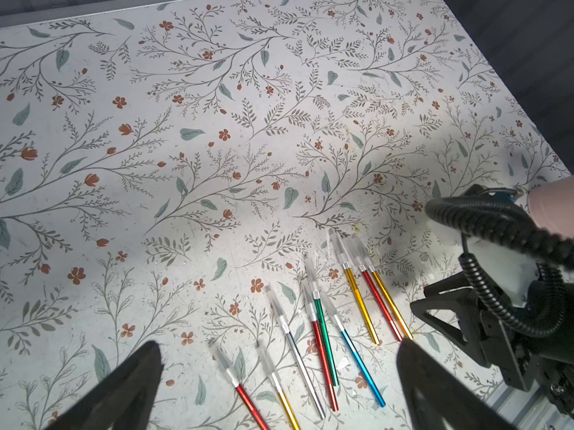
Say the depth of the spot at pixel [416, 164]. Answer in mm. Tell me briefly.
About 416 mm.

For this image, determine the depth of the spot at pixel [27, 147]. Answer in mm. Answer in a sentence.
I'd say 270 mm.

Depth estimate for the spot at pixel [424, 38], please. Answer in mm. Tell me briefly.
About 511 mm.

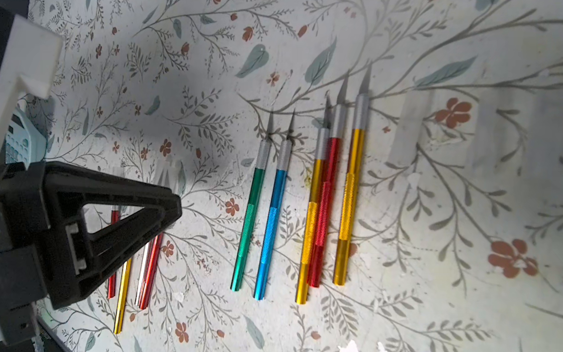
Say the depth of the spot at pixel [338, 296]. Answer in mm. Tell me briefly.
About 203 mm.

For this image, determine the depth of the spot at pixel [323, 293]. Answer in mm. Answer in a sentence.
I'd say 208 mm.

Depth estimate for the spot at pixel [41, 96], please. Answer in mm. Tell me briefly.
About 143 mm.

